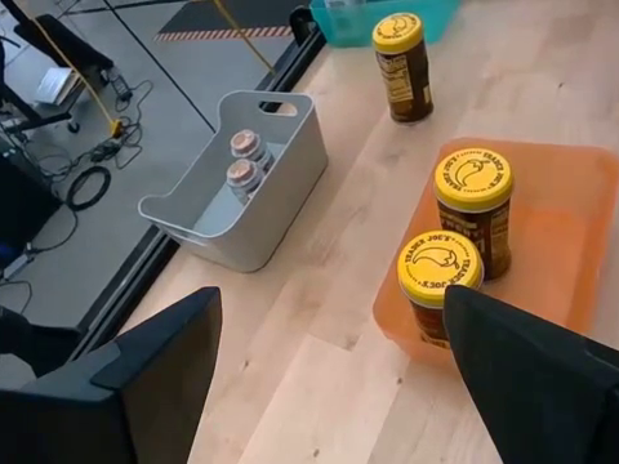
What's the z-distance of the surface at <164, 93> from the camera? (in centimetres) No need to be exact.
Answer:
257 centimetres
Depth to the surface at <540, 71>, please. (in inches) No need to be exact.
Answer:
18 inches
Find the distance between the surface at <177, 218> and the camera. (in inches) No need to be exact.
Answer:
19 inches
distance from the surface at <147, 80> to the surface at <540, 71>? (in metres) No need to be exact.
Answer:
2.80 metres
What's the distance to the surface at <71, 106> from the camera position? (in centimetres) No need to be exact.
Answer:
271 centimetres
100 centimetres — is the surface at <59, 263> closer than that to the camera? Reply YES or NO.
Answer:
NO
